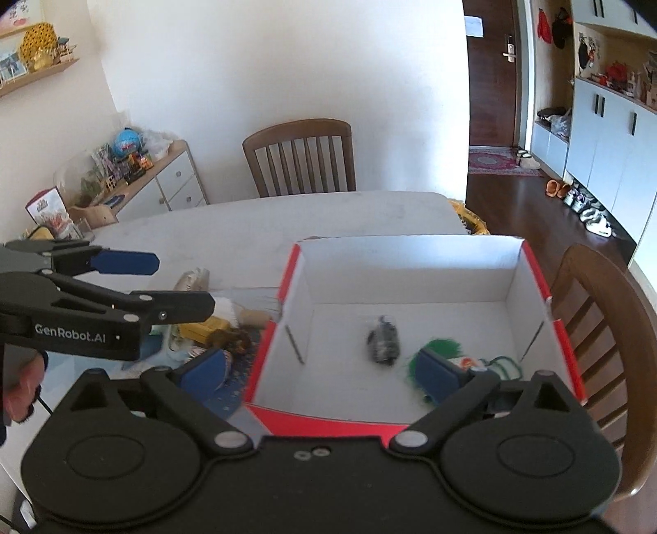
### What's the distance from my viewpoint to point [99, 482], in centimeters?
3.5 centimeters

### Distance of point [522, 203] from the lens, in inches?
72.6 inches

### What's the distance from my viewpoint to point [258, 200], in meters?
0.705 meters

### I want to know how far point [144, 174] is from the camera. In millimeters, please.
1080 millimeters

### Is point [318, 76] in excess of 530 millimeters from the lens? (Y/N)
Y

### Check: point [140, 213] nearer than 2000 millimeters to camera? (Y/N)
Y

